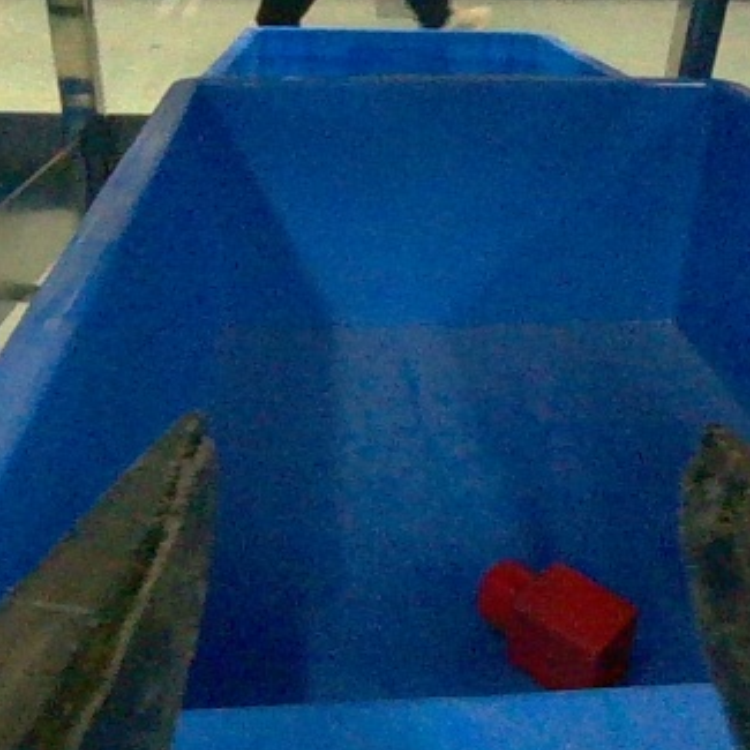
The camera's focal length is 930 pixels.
Prompt: How far do I need to slide sideways to line up with the red block, in millimeters? Just the number. Count left as positive.
Response: -65

Prompt: Checking: how far is the red block from my camera right now, in millimeters? Just the number.
Response: 340

